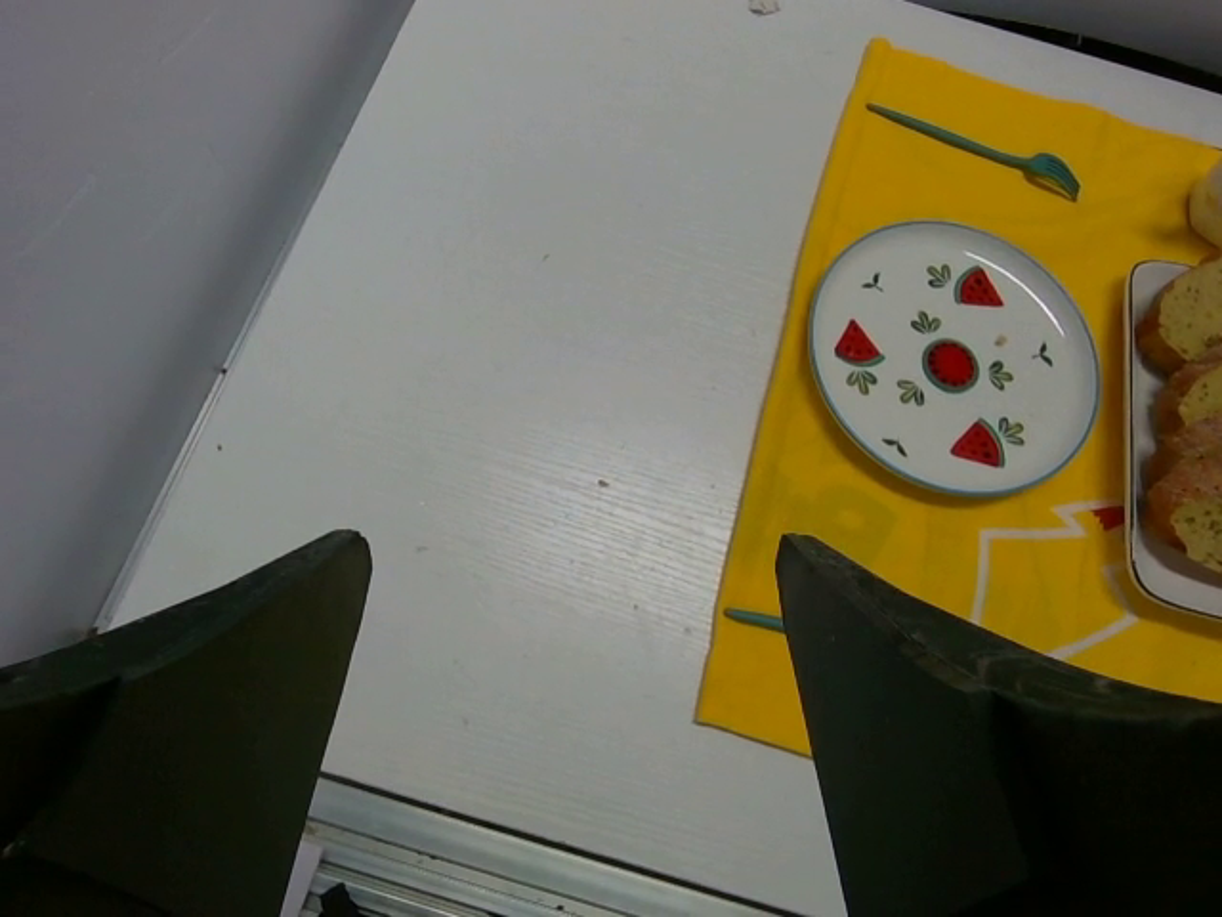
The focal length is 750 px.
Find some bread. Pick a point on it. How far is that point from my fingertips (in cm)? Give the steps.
Where the fingertips would meet: pixel (569, 550), depth: about 14.9 cm
Bread: pixel (1180, 325), depth: about 50.4 cm
Ahead = object depth - fingertip depth = 50.4 - 14.9 = 35.5 cm
Right of the fingertips: about 40.3 cm
Down from the fingertips: about -11.2 cm
Total distance = sqrt(ahead^2 + right^2 + down^2) = sqrt(35.5^2 + 40.3^2 + (-11.2)^2) = 54.9 cm
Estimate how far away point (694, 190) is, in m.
0.554
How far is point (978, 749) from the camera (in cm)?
7.2
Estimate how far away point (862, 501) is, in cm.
48.6
